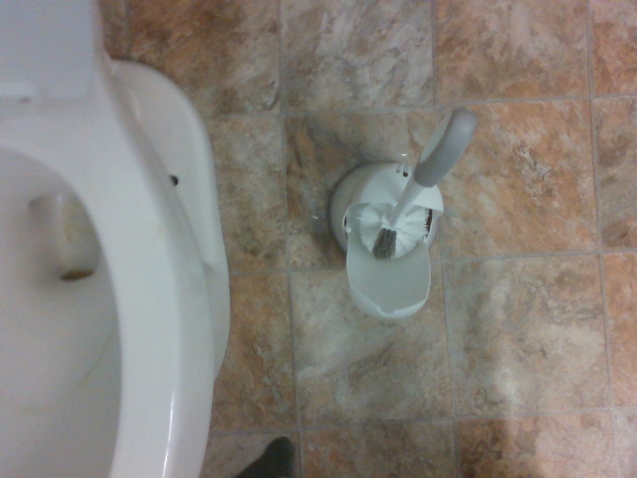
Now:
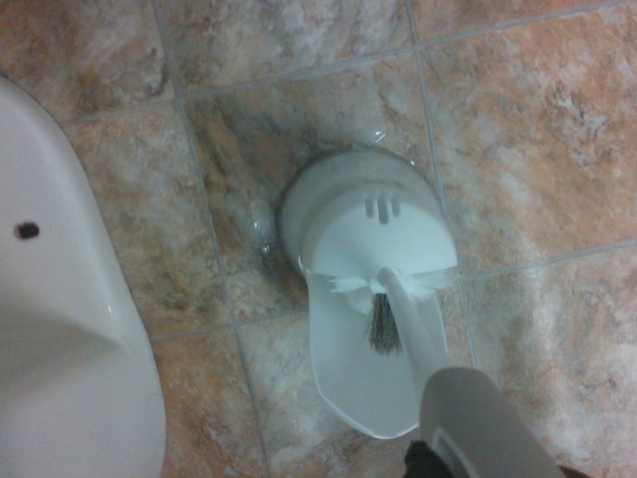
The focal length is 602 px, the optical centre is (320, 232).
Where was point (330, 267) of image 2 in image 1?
[373, 198]
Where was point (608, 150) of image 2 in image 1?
[550, 189]
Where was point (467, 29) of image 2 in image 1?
[468, 100]
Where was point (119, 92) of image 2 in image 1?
[247, 103]
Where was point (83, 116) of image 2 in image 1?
[220, 115]
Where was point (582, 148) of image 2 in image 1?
[533, 185]
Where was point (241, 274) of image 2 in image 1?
[299, 235]
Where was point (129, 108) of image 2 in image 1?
[250, 114]
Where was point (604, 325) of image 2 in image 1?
[539, 308]
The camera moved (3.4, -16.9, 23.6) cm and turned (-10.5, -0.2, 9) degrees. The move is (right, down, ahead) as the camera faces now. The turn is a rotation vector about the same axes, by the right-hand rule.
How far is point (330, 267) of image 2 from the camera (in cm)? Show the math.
In image 1: (373, 198)
Lens distortion: small
Without the rotation = (373, 198) rotated by (10.5, 0.2, -9) degrees = (362, 77)
Disparity in y = 77 - 267 = -190 px
Pixels from centre = 77 - 232 = -155 px
Depth = (focal length * move down - pixels from centre * move ahead) / disparity = (602 * (-16.9) - (-155) * 23.6) / (-190) = (-10173.8 - (-3658)) / (-190) = -6515.8 / (-190) = 34.3 cm
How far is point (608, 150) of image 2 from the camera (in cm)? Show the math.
In image 1: (550, 189)
Lens distortion: small
Without the rotation = (550, 189) rotated by (10.5, 0.2, -9) degrees = (542, 38)
Disparity in y = 38 - 150 = -112 px
Pixels from centre = 38 - 232 = -194 px
Depth = (focal length * move down - pixels from centre * move ahead) / disparity = (602 * (-16.9) - (-194) * 23.6) / (-112) = (-10173.8 - (-4578.4)) / (-112) = -5595.4 / (-112) = 50.0 cm
